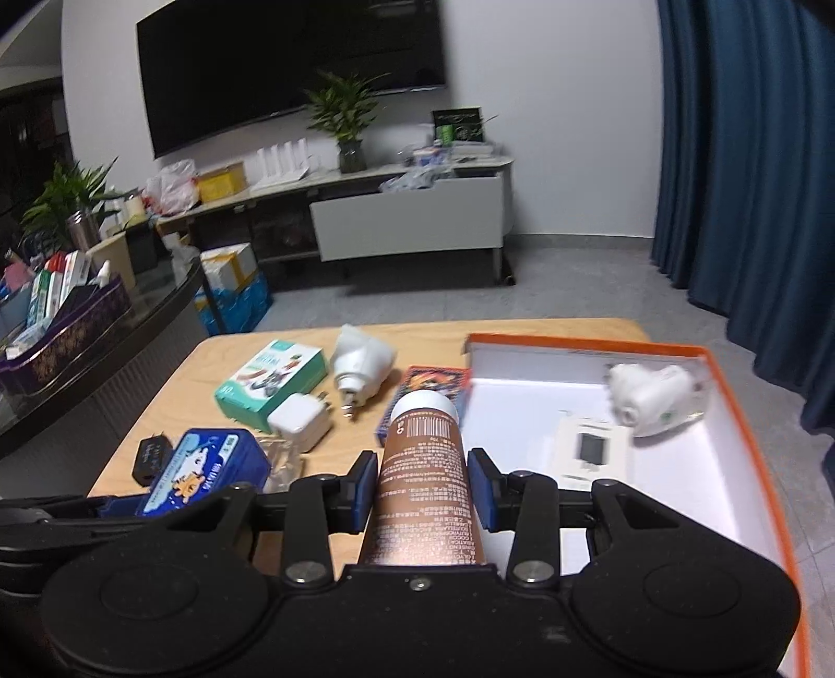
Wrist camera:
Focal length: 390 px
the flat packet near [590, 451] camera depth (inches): 9.7
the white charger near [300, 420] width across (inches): 1.8
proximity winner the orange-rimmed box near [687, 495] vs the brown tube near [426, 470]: brown tube
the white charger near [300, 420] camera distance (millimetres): 307
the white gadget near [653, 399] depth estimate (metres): 0.253
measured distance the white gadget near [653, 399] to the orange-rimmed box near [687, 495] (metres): 0.080
